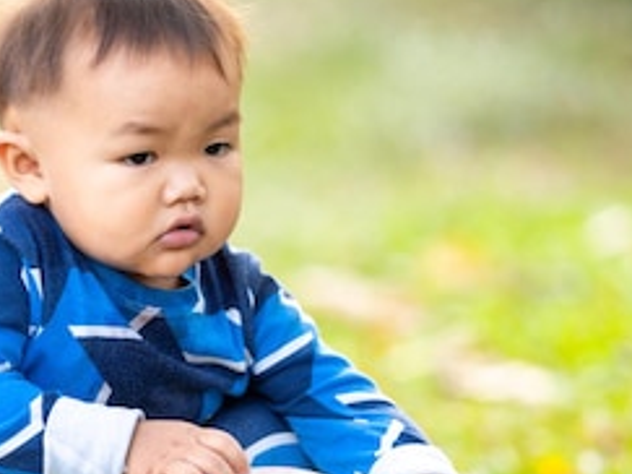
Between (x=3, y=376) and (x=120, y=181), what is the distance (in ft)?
1.08

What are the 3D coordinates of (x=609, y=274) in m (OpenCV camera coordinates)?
(1.00, 0.13, 6.88)

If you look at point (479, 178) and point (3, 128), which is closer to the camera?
point (3, 128)

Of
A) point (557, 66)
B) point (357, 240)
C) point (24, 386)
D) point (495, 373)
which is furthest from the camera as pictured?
point (557, 66)

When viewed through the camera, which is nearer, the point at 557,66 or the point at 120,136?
the point at 120,136

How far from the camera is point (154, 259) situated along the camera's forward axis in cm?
298

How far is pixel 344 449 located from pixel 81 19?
78 centimetres

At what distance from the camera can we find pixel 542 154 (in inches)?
359

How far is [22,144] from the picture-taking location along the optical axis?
3.03 m

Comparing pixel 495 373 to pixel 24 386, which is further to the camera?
pixel 495 373

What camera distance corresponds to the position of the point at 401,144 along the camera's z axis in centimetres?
921

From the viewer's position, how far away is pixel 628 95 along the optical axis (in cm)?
954

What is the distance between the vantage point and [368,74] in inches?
408

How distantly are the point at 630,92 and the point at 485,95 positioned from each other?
70cm

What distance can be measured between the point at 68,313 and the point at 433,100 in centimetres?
659

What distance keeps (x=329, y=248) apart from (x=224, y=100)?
443 centimetres

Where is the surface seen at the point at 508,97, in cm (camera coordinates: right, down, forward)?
(90, -65, 948)

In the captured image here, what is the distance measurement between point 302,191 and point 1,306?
18.8 ft

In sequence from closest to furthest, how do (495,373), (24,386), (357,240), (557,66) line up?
(24,386) < (495,373) < (357,240) < (557,66)

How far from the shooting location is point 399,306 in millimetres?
6623

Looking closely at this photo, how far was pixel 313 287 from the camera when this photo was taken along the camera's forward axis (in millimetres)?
6873

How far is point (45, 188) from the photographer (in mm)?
3021

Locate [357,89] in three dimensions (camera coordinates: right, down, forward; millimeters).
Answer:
(207, -729, 10065)
